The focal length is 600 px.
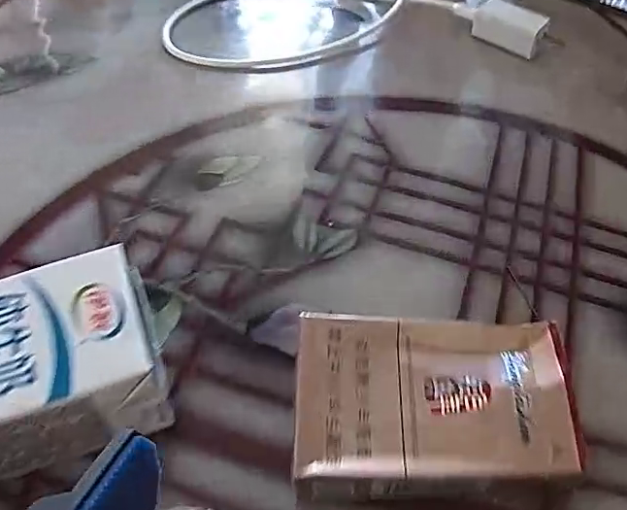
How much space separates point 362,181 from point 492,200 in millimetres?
60

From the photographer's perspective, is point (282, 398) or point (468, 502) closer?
point (468, 502)

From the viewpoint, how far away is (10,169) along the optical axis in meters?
0.273

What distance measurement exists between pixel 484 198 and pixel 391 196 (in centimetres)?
4.3

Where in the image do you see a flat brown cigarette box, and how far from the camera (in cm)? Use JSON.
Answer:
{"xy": [437, 405], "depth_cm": 17.3}

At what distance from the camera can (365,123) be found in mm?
296

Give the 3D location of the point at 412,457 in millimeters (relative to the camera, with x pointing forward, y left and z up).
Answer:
(162, -27, -58)

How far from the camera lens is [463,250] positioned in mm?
243

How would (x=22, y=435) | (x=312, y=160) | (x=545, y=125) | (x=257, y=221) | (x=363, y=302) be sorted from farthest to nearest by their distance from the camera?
(x=545, y=125)
(x=312, y=160)
(x=257, y=221)
(x=363, y=302)
(x=22, y=435)

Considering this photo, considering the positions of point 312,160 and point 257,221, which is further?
point 312,160

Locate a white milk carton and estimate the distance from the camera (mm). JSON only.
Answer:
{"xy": [0, 375], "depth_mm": 159}

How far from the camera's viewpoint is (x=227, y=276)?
232 millimetres

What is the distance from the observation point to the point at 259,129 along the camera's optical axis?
11.43 inches

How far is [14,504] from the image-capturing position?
0.558 feet

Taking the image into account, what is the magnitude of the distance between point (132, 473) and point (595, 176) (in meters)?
0.260

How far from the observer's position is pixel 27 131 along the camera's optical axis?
293 millimetres

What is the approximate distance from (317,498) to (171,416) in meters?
0.054

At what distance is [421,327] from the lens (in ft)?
0.624

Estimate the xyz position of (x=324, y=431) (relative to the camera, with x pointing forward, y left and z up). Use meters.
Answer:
(0.168, -0.002, -0.051)
